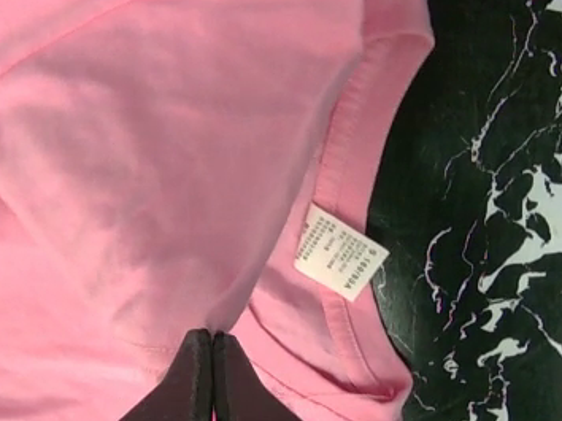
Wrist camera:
Is the breadth of the white label smaller than 20 mm? -> no
Please estimate how far the white label at pixel x=335, y=254 lies from the bright pink soft cotton t-shirt at pixel x=21, y=162. In millimetres, please. -> 141 mm
